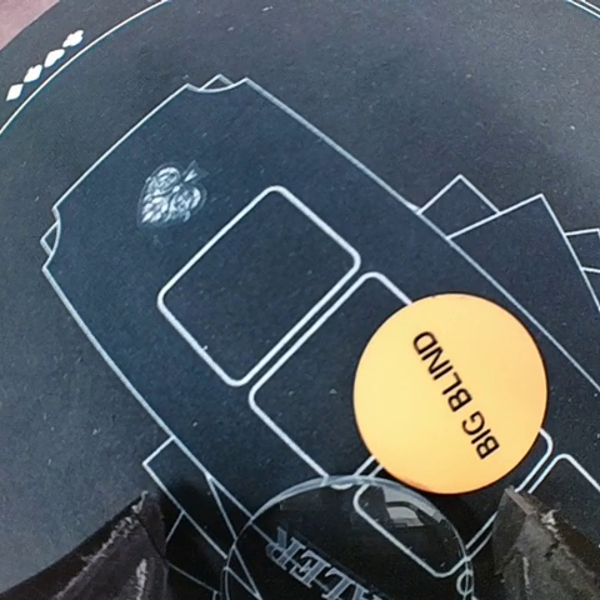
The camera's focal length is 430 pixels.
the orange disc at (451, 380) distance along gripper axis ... 19 millimeters
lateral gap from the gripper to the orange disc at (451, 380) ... right 28 millimeters
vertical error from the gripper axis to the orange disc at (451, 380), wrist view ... up 29 millimeters
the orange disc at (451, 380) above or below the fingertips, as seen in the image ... above
